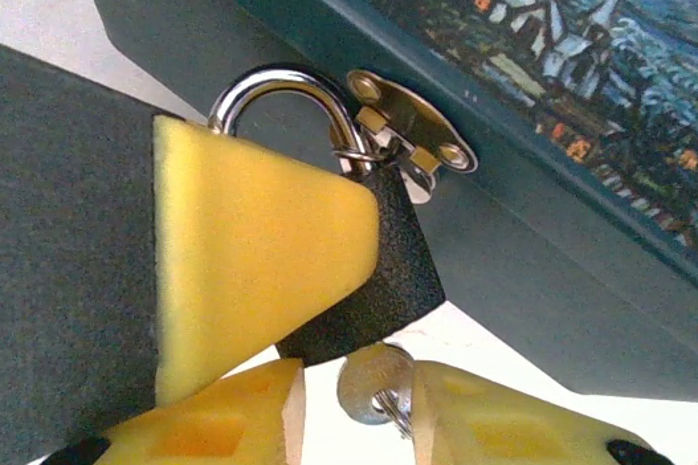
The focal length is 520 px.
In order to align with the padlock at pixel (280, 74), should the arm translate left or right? Left.
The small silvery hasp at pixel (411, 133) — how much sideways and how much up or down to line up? 0.4 inches to the right, 1.6 inches up.
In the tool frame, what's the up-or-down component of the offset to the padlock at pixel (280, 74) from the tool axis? 2.0 inches up.
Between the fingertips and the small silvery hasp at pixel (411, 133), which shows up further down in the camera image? The fingertips.
